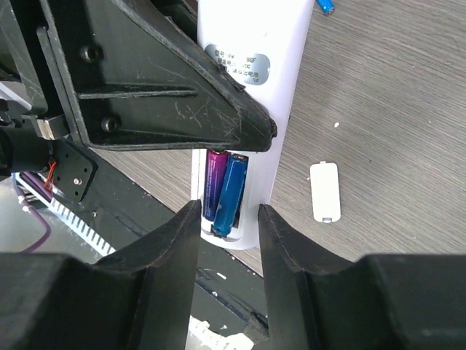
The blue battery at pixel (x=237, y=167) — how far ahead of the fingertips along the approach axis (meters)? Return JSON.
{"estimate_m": 0.005}

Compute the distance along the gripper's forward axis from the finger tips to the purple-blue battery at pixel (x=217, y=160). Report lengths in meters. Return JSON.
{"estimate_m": 0.010}

